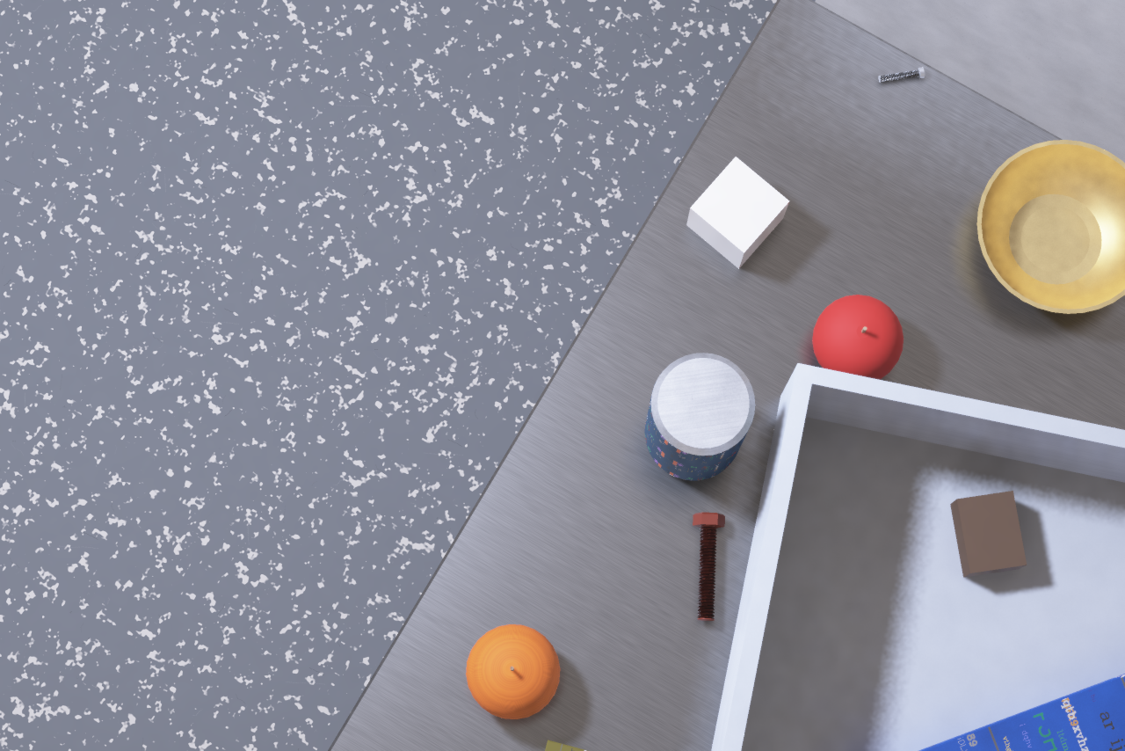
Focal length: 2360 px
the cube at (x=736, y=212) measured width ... 0.05 m
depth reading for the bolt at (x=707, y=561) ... 1.58 m
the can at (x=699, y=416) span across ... 0.06 m
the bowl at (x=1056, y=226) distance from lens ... 1.63 m
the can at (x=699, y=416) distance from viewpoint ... 1.49 m
